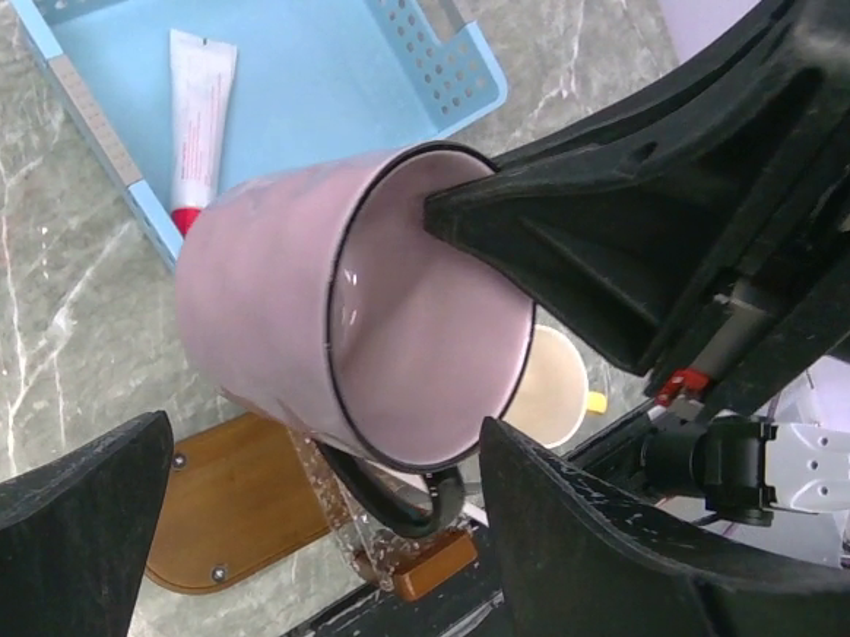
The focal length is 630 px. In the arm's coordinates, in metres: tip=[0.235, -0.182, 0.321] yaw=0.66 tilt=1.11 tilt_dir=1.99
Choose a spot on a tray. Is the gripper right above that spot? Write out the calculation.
Tray: at (352, 84)
Spot straight below the gripper: (319, 429)
Offset right in the picture ≈ 0.148 m
Offset up in the picture ≈ 0.302 m
Picture right, in the arm's axes = (cos(yaw), sin(yaw)) = (cos(0.66), sin(0.66)) = (0.790, 0.613)
Picture up, in the arm's axes = (-sin(yaw), cos(yaw)) = (-0.613, 0.790)
Move = offset right × picture right + offset up × picture up = 0.148 × (0.790, 0.613) + 0.302 × (-0.613, 0.790) = (-0.068, 0.329) m
Goal = tip + move = (0.235, -0.182) + (-0.068, 0.329) = (0.167, 0.147) m
Distance to move = √((-0.068)² + 0.329²) = 0.336 m
Lined up (within 0.02 m)? 0.336 ≥ 0.02, so no
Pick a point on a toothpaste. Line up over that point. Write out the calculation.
Toothpaste: at (202, 59)
Spot straight below the gripper: (319, 429)
Offset right in the picture ≈ 0.023 m, ignoring height (the point only appears left of the landing spot because of the viewpoint)
Offset up in the picture ≈ 0.281 m
Picture right, in the arm's axes = (cos(yaw), sin(yaw)) = (cos(0.66), sin(0.66)) = (0.790, 0.613)
Picture up, in the arm's axes = (-sin(yaw), cos(yaw)) = (-0.613, 0.790)
Move = offset right × picture right + offset up × picture up = 0.023 × (0.790, 0.613) + 0.281 × (-0.613, 0.790) = (-0.154, 0.236) m
Goal = tip + move = (0.235, -0.182) + (-0.154, 0.236) = (0.081, 0.054) m
Distance to move = √((-0.154)² + 0.236²) = 0.282 m
Lined up before moving (within 0.02 m)? 0.282 ≥ 0.02, so no
